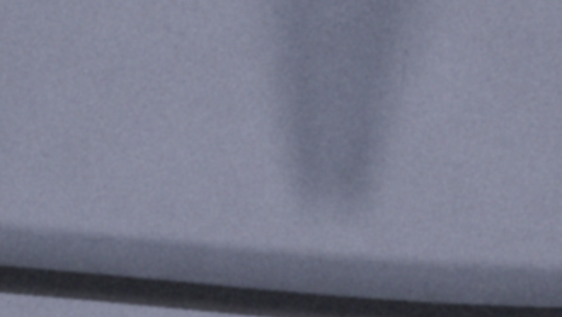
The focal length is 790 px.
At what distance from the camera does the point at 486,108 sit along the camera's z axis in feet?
0.51

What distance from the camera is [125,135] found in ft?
0.53

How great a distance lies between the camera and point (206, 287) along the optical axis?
16.6 cm

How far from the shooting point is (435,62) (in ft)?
0.50

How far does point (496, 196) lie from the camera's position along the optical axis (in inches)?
6.37

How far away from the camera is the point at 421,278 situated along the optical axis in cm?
16.8

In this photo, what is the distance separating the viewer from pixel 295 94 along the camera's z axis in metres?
0.16
